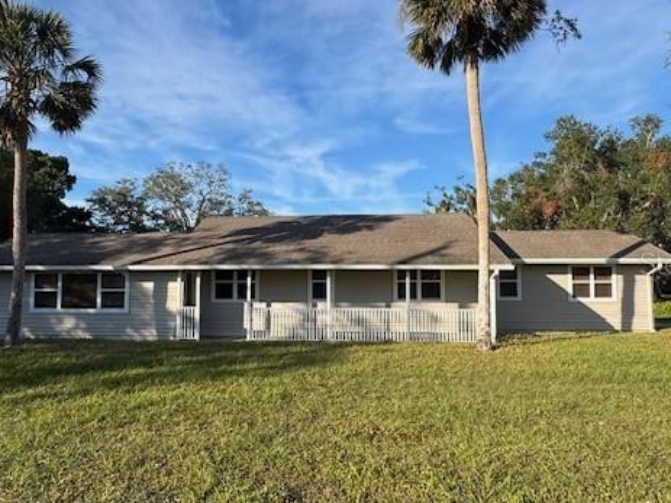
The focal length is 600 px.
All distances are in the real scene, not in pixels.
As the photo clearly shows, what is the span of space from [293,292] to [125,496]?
45.6ft

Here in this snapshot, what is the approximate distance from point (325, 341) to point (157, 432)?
9945 mm

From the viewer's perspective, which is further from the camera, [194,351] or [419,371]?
[194,351]

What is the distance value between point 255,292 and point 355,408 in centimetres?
1114

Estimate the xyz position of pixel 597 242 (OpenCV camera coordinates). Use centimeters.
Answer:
(854, -27, 1992)

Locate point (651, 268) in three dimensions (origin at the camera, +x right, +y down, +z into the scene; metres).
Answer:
(9.77, 0.55, 18.97)

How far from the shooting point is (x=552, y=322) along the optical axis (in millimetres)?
18902

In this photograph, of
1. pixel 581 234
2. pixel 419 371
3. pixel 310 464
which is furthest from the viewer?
pixel 581 234

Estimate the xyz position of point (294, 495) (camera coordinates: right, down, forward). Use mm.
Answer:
(-306, 1834, 4478)

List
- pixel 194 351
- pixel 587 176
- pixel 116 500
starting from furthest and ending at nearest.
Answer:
1. pixel 587 176
2. pixel 194 351
3. pixel 116 500

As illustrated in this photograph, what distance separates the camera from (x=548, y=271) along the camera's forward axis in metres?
19.2

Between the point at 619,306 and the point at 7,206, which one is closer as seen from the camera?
the point at 619,306

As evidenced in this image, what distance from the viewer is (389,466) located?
5.18 metres

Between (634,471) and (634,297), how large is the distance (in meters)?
15.5

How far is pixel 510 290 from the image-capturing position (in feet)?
63.0

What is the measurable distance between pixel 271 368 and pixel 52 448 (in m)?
5.30

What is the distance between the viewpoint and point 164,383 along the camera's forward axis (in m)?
9.15

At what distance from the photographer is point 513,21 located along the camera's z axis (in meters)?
13.4

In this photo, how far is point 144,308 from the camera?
17459mm

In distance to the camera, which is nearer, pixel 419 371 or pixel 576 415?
pixel 576 415

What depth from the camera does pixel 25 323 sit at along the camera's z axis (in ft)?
57.2

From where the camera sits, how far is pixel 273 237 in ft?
65.1

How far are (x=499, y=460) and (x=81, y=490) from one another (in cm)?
350
